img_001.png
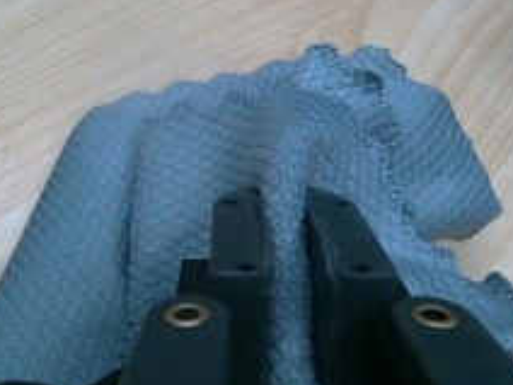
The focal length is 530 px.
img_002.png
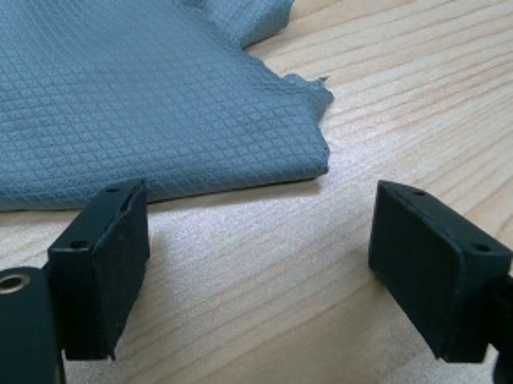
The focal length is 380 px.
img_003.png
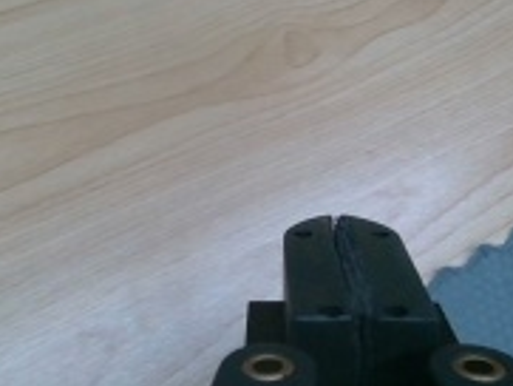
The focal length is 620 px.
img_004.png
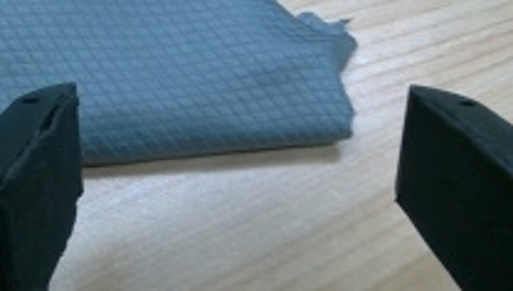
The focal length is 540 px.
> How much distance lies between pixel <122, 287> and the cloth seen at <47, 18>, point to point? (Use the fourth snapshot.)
0.066 m
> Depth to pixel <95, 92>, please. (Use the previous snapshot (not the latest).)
0.182 m
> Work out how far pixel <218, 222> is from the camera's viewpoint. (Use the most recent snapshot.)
0.127 m
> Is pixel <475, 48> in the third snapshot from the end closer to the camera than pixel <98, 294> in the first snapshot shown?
No
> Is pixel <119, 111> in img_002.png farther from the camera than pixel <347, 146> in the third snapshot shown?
No
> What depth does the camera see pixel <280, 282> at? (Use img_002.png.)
0.104 m
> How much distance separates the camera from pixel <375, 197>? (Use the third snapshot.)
0.169 m
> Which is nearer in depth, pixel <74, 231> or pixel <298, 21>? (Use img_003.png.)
Pixel <74, 231>
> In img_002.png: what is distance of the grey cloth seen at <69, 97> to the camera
0.107 m
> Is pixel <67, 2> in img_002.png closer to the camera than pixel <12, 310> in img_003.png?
Yes
